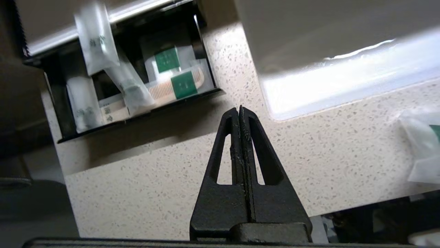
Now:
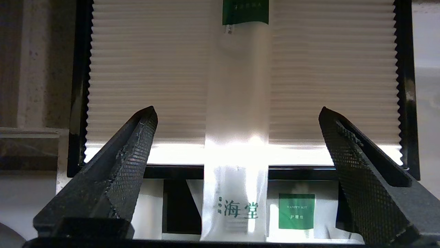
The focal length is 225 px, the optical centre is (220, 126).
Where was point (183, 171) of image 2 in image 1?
[73, 39]
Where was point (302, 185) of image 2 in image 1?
[166, 42]
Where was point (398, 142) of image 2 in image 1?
out of view
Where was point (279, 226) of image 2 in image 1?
[159, 71]
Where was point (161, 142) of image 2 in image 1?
[58, 29]
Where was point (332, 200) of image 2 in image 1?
[188, 45]
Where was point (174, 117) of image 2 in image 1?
[60, 13]
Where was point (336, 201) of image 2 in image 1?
[190, 45]
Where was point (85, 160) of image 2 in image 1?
[27, 53]
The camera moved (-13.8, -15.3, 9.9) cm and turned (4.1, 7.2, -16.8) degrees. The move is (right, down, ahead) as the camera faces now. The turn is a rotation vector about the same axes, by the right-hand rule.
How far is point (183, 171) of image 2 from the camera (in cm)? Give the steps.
Same point in image 1: (73, 39)
Lens distortion: small
Without the rotation = (73, 39) rotated by (-4.1, -7.2, 16.8) degrees = (67, 6)
Shift in y = 6 − 171 = -165 px
Pixels from centre = 6 − 126 = -120 px
Depth = (focal length × move down − pixels from centre × move ahead) ÷ shift = (225 × (-15.3) − (-120) × 9.9) ÷ (-165) = (-3442.5 − (-1188)) ÷ (-165) = -2254.5 ÷ (-165) = 13.7 cm
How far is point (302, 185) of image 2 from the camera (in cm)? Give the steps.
Same point in image 1: (166, 42)
Lens distortion: small
Without the rotation = (166, 42) rotated by (-4.1, -7.2, 16.8) degrees = (162, 41)
Shift in y = 41 − 185 = -144 px
Pixels from centre = 41 − 126 = -85 px
Depth = (focal length × move down − pixels from centre × move ahead) ÷ shift = (225 × (-15.3) − (-85) × 9.9) ÷ (-144) = (-3442.5 − (-841.5)) ÷ (-144) = -2601 ÷ (-144) = 18.1 cm
